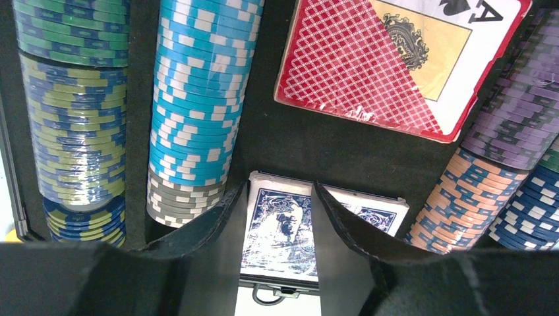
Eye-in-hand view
Question: What is the direct line distance between the red deck at 395,58 and the blue deck at 283,237, in cm?
Answer: 10.7 centimetres

Question: Depth to the chip rows at 198,99, please. Report lengths in cm.
Answer: 11.2 centimetres

Question: I want to know how far the red deck at 395,58 is from the camera. Report lengths in cm.
Answer: 11.8 centimetres

Question: More than 12 centimetres between the camera and the blue deck at 283,237?
Answer: yes

Question: Between the surface at 447,230 and the surface at 110,124, which is at greater depth?
Answer: the surface at 447,230

Question: Give me the depth of the surface at 53,116. Report lengths in cm.
Answer: 11.3 centimetres

Question: Is the surface at 194,239 or the surface at 445,212 the nearer one?
Answer: the surface at 194,239

Question: What's the distance to the surface at 544,193 from the camera position, in cm?
Answer: 15.7 centimetres

